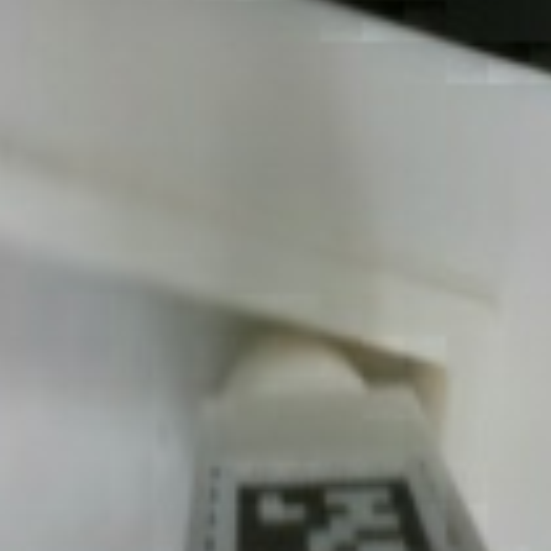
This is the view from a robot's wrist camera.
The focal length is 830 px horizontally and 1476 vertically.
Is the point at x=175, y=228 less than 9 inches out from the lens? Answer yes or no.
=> yes
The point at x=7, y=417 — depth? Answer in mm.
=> approximately 147 millimeters
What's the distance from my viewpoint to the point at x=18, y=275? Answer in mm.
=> approximately 145 millimeters
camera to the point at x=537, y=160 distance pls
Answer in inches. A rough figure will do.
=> approximately 5 inches
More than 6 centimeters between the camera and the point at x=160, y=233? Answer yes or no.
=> yes
